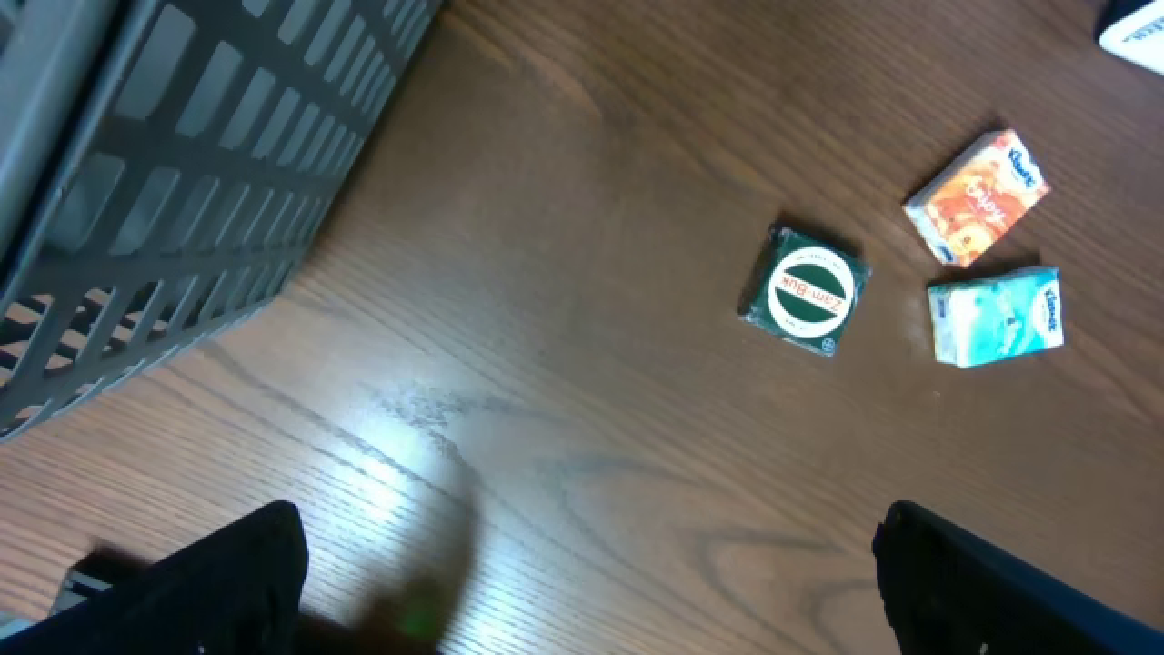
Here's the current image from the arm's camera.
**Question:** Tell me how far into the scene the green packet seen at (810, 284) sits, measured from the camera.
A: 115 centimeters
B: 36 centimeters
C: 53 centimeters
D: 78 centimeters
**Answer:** B

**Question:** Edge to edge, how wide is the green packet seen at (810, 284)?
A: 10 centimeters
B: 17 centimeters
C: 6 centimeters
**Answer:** C

